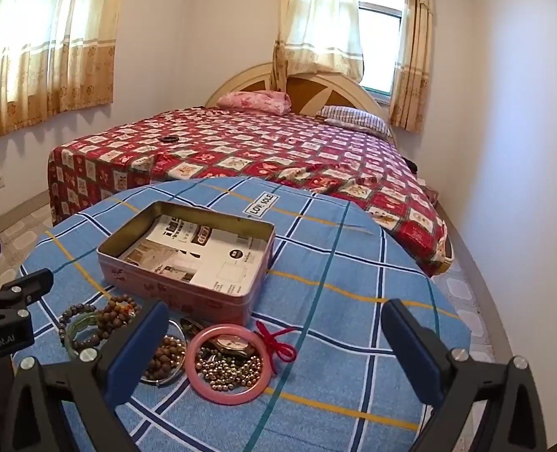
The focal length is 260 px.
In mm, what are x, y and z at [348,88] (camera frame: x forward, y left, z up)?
(2036, -651, 1263)

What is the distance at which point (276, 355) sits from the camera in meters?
0.22

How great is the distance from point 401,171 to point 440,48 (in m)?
1.79

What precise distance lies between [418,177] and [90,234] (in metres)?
2.55

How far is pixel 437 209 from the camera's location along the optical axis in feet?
7.28

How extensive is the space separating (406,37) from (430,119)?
0.82m

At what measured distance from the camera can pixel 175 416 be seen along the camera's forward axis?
0.491ft

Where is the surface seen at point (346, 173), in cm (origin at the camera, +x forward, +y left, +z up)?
(74.4, -20.7, 15.9)

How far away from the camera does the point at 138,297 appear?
0.26 meters

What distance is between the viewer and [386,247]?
396 millimetres

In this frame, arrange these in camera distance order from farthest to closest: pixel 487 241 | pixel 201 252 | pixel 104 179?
pixel 487 241, pixel 104 179, pixel 201 252

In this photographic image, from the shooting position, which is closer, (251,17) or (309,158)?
(309,158)

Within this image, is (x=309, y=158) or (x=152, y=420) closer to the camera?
(x=152, y=420)

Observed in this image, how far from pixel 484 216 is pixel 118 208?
6.427ft

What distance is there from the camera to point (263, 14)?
189.7 cm

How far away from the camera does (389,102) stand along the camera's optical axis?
79.17 inches

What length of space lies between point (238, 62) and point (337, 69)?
1.01 meters

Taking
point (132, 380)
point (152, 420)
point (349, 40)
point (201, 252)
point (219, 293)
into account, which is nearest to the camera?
point (132, 380)

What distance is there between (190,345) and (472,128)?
2.47 metres

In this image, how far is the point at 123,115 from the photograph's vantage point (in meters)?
1.97

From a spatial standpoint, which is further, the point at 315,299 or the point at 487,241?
the point at 487,241

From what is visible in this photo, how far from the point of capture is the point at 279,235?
41.0 centimetres

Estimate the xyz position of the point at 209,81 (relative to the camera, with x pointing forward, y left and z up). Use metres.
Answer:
(2.360, 0.730, 1.557)
